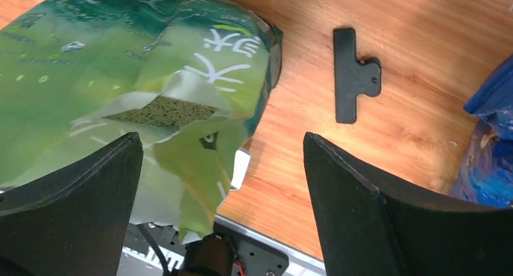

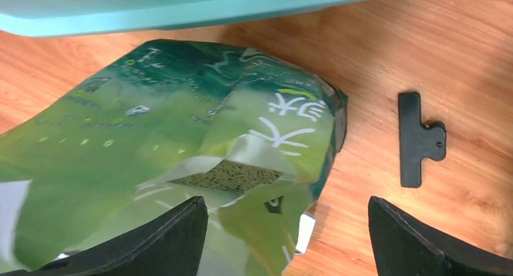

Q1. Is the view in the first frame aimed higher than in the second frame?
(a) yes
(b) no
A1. (b)

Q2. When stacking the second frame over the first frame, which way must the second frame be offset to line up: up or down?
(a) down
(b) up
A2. (b)

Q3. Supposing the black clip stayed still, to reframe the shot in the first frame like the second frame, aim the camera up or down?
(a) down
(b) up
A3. (b)

